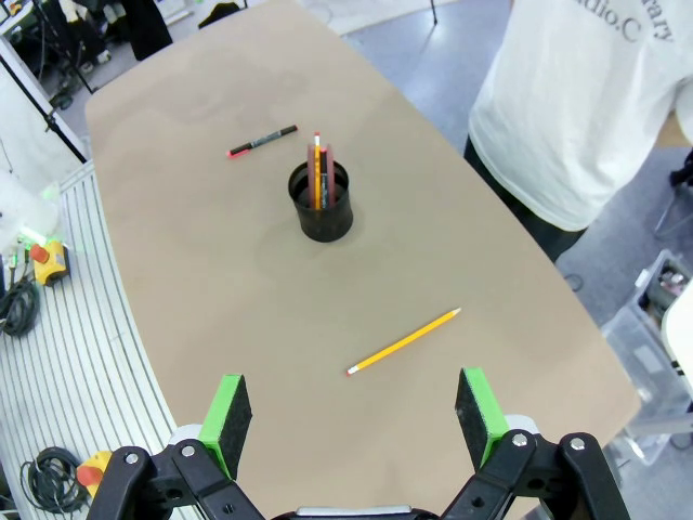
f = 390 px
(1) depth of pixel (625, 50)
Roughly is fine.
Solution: Looks like 37 cm.
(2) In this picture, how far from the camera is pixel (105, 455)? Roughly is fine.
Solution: I'd say 56 cm.
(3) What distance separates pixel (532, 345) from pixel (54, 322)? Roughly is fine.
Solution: My estimate is 95 cm.
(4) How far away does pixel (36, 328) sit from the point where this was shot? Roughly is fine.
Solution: Maybe 71 cm.
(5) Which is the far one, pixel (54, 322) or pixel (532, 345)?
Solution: I think pixel (54, 322).
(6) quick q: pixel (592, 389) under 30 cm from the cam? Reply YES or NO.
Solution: NO
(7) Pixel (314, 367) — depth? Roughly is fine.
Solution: Its depth is about 52 cm.
